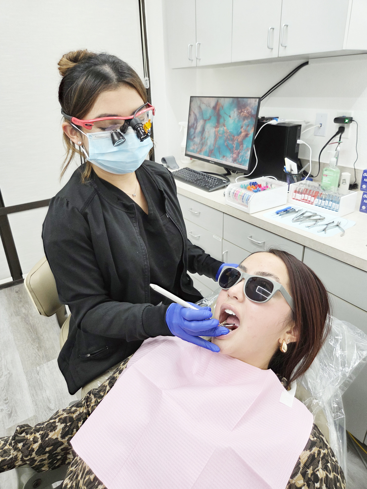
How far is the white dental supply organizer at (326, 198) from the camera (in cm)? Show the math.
Endpoints: (289, 190), (355, 206)
True size ≈ 29.9 cm
Size in the image = √((355 - 289)² + (206 - 190)²) = 68 px
Focal length ≈ 320 px
Distance from the camera = focal length · true size / size in the image = 320 · 29.9 / 68 = 140.7 cm
